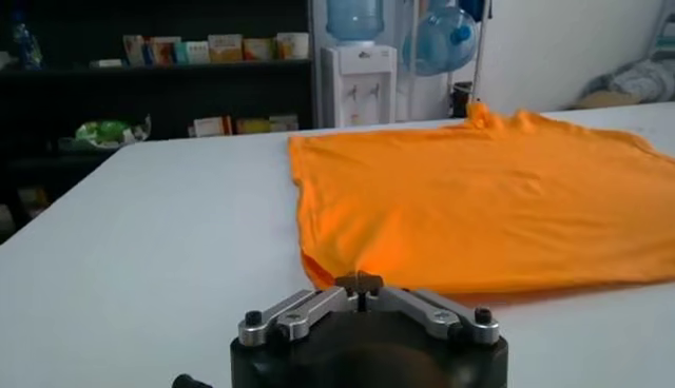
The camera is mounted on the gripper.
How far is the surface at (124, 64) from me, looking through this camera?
5.2 ft

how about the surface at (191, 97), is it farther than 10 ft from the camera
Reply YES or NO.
NO

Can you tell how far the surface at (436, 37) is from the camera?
5.0 ft

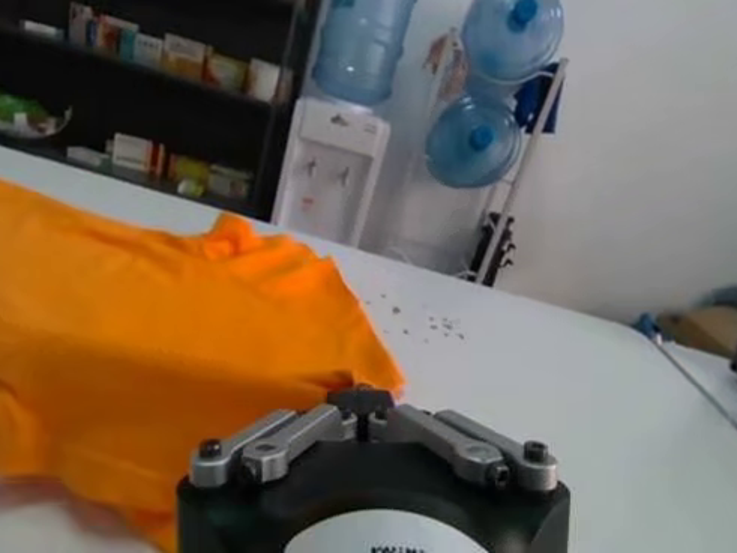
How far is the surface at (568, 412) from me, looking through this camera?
1.4 ft

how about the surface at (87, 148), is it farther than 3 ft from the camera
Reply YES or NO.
YES

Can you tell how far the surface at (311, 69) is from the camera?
5.6 ft

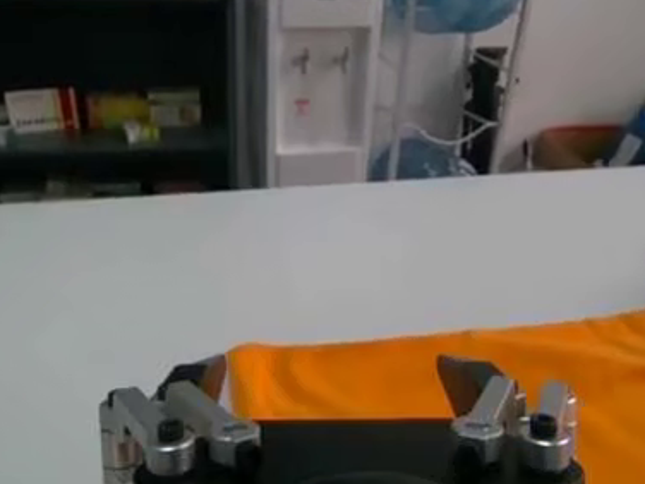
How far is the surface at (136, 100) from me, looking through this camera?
5.3 ft

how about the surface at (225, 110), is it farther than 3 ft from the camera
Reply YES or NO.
YES

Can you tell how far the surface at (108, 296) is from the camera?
1.3 ft

